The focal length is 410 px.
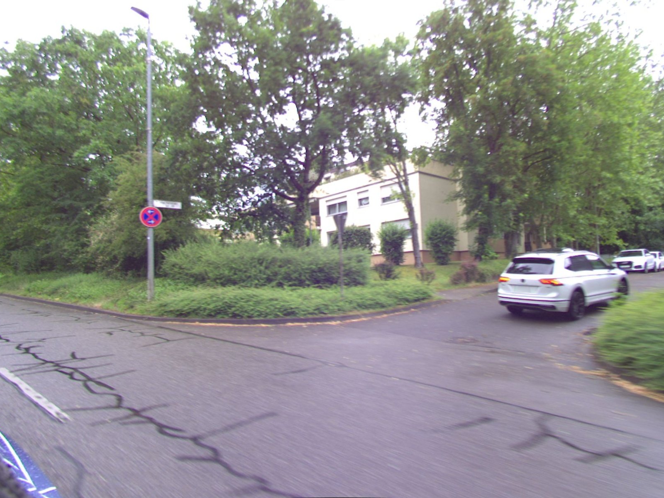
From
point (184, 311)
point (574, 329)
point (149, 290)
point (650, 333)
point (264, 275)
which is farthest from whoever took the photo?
point (149, 290)

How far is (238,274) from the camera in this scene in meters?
12.9

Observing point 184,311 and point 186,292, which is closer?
point 184,311

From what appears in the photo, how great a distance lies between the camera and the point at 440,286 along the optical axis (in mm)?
17708

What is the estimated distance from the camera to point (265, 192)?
59.4 feet

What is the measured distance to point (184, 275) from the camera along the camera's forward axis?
1370 cm

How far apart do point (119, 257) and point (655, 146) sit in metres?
36.8

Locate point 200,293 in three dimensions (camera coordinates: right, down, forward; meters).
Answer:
(-3.68, 1.21, 11.71)

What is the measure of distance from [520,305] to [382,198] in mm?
23465

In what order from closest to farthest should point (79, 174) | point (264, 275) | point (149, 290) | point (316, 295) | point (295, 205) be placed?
point (316, 295) < point (264, 275) < point (149, 290) < point (295, 205) < point (79, 174)

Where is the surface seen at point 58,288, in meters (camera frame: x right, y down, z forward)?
(-11.71, 1.64, 18.06)

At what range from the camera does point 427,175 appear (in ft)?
99.8

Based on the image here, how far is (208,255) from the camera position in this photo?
13347 mm

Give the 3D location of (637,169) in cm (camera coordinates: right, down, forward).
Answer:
(1875, -470, 2490)

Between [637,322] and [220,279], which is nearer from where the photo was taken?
[637,322]

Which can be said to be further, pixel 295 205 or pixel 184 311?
pixel 295 205

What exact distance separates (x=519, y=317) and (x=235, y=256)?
810 centimetres

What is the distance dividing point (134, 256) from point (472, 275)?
49.4ft

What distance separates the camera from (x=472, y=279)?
726 inches

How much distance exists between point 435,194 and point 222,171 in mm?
19147

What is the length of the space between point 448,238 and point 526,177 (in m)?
5.06

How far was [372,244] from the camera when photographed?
24247 mm

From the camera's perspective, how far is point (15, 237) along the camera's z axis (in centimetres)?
3087
